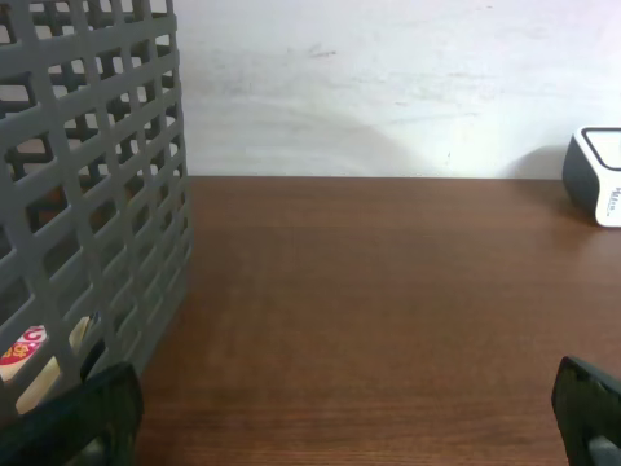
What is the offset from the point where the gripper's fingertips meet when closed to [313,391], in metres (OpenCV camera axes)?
(-0.005, 0.078, 0.202)

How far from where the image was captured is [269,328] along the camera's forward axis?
0.356m

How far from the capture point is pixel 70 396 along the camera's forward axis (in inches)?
3.12

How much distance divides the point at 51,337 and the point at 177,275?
0.174 metres

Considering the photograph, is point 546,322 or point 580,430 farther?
point 546,322

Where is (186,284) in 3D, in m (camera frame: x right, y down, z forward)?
(-0.113, 0.047, 0.400)

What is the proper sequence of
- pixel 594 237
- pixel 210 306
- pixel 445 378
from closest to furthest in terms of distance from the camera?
pixel 445 378 → pixel 210 306 → pixel 594 237

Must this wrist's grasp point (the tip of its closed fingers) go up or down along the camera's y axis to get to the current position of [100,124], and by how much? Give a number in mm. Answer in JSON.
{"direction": "up", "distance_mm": 88}

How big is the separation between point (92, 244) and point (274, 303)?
189mm

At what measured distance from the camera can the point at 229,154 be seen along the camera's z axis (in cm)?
63.8

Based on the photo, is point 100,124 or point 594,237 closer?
point 100,124

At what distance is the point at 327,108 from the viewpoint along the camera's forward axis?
585mm

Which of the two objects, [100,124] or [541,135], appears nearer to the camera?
[100,124]

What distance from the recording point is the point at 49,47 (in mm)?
178

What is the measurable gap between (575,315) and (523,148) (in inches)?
12.38

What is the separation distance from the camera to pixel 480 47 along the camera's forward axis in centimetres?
52.0

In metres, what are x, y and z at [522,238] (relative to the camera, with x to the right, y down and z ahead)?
(0.241, 0.007, 0.456)

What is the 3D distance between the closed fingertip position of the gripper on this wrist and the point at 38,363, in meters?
0.151

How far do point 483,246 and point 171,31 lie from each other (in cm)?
35.6

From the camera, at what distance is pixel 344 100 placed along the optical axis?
577 millimetres

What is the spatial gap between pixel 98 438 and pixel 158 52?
10.32 inches

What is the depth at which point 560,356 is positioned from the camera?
30.8 cm

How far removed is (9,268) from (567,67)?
0.616m

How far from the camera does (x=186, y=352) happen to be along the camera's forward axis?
1.104ft

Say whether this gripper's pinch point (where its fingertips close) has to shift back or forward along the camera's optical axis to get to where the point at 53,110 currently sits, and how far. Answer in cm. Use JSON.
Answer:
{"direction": "forward", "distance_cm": 8.9}

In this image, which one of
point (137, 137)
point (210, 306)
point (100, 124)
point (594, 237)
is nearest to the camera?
point (100, 124)

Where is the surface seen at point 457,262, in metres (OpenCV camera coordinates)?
(0.153, 0.030, 0.425)
